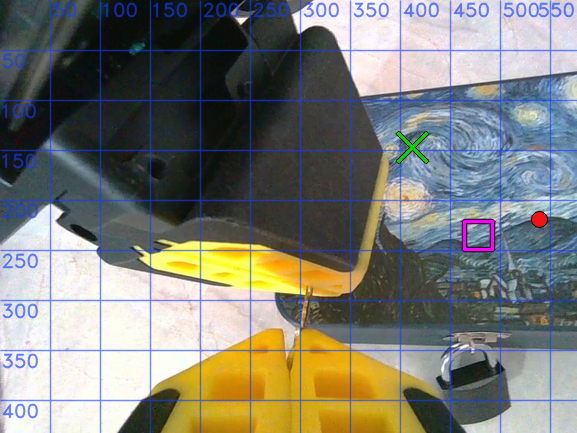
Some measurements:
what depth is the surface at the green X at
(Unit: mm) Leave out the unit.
180
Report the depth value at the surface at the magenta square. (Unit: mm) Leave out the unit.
154
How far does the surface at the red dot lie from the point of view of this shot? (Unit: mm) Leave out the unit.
151
